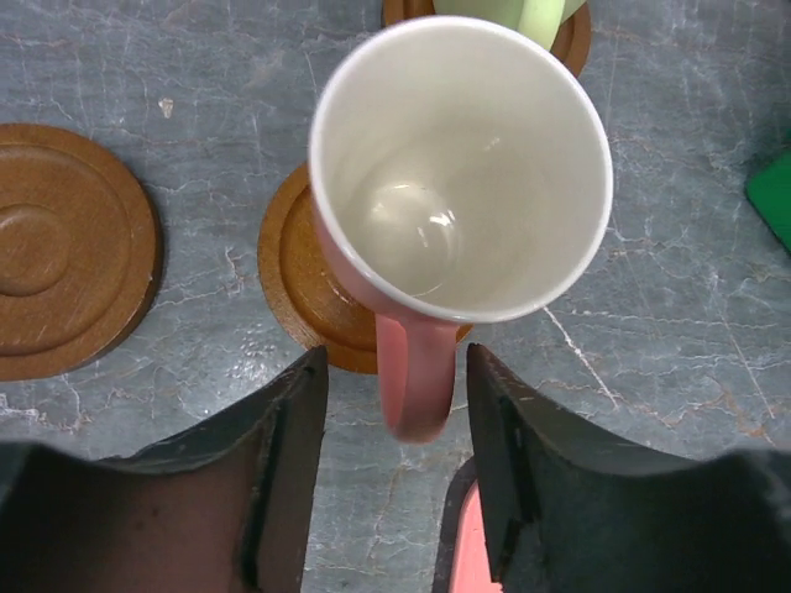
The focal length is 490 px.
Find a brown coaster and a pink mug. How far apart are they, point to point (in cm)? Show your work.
Brown coaster: pixel (303, 284), depth ≈ 21.8 cm
Pink mug: pixel (457, 185), depth ≈ 18.0 cm
Difference in the image plane ≈ 7.4 cm
Depth difference = 21.8 - 18.0 = 3.8 cm
Straight-line distance = √(difference in the image plane² + depth difference²) = √(7.4² + 3.8²) = 8.3 cm
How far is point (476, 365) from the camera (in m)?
0.13
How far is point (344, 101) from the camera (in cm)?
12.8
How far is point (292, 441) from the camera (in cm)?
10.2
